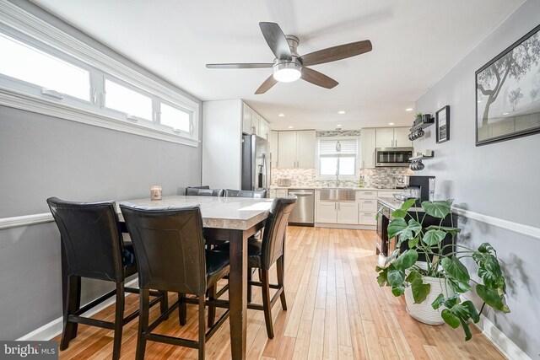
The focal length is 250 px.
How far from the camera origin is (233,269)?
1.42 m

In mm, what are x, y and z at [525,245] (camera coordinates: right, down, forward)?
(1570, 405, 1532)

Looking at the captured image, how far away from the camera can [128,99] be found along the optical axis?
2.58 metres

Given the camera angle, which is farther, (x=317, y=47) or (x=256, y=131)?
(x=256, y=131)

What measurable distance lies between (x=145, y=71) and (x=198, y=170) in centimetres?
156

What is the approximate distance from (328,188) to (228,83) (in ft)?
11.2

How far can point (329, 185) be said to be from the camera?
20.6ft

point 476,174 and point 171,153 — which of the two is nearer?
point 476,174

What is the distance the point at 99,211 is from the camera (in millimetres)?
1379

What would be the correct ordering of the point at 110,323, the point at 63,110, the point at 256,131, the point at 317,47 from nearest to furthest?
the point at 110,323 → the point at 63,110 → the point at 317,47 → the point at 256,131

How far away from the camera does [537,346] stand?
4.68ft

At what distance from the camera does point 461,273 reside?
1659 millimetres

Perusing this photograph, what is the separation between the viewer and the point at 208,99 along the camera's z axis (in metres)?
3.90

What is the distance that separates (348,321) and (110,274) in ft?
5.79

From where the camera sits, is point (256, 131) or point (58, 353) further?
point (256, 131)

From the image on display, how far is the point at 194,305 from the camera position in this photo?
225 cm

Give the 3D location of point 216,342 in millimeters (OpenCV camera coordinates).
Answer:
(-373, 1132, 1732)

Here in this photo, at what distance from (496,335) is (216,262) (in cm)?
201

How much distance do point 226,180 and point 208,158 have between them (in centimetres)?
46

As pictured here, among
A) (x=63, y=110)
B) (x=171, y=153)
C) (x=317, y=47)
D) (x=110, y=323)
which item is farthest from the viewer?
(x=171, y=153)

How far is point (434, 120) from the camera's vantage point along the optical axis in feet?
9.84

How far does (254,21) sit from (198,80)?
1.42m

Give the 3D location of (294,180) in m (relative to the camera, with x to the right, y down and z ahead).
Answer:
(0.63, 0.00, 6.57)
